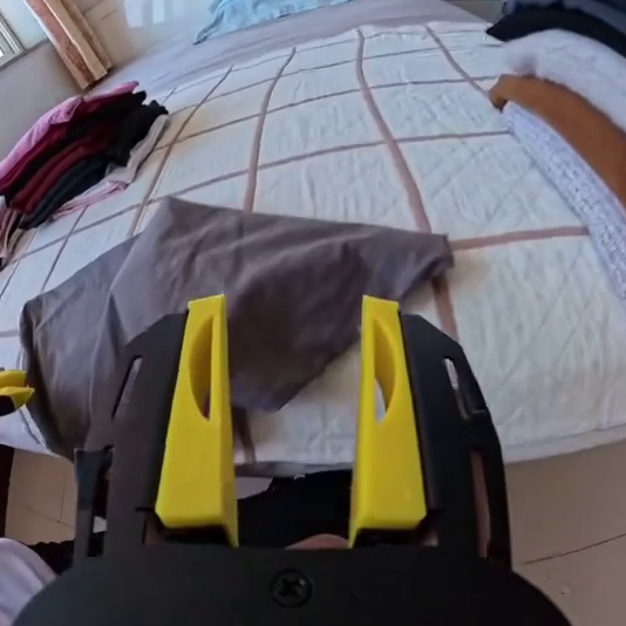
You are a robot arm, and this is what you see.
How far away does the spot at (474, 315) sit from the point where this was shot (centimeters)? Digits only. 26
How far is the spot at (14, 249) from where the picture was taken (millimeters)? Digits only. 610
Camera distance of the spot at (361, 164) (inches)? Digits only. 15
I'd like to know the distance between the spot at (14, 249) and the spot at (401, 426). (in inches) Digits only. 38
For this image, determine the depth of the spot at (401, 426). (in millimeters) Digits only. 74
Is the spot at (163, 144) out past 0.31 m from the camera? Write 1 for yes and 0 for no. 1
